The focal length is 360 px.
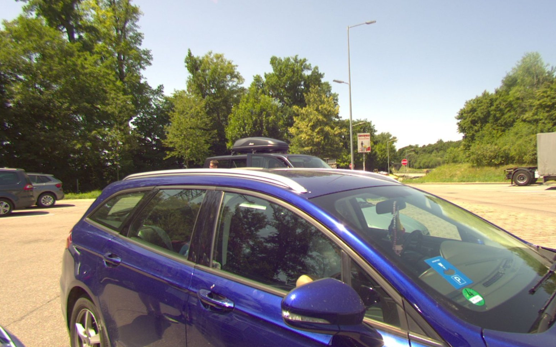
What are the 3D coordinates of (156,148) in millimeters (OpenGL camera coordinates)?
(-12847, 2624, -38779)

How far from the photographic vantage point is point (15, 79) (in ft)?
91.0

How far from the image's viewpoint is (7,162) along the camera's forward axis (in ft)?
84.2

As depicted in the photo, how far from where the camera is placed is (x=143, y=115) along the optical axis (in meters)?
40.2

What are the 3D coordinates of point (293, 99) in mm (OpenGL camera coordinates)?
(3236, 14498, -71321)

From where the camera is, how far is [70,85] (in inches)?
1171

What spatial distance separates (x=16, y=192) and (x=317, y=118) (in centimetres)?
1623

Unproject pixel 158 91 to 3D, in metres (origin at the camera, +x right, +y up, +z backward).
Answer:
(-14.05, 9.47, -43.23)

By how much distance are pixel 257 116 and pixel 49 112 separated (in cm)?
1702

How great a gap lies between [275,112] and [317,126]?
1244cm

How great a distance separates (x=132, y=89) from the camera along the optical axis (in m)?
36.4

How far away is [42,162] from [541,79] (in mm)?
50625

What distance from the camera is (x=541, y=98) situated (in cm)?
3621

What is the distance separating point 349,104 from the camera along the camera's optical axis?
26815 millimetres

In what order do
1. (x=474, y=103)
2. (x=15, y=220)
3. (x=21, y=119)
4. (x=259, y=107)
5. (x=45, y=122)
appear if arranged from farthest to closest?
(x=474, y=103), (x=259, y=107), (x=45, y=122), (x=21, y=119), (x=15, y=220)

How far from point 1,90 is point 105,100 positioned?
6.52 m

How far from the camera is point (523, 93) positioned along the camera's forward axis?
4208cm

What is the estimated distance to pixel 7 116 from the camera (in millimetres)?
23764

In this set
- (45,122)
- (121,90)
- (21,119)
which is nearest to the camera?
(21,119)

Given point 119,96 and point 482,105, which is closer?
point 119,96

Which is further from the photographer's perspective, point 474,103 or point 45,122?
point 474,103

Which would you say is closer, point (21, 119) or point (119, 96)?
point (21, 119)

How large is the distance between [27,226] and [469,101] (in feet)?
172
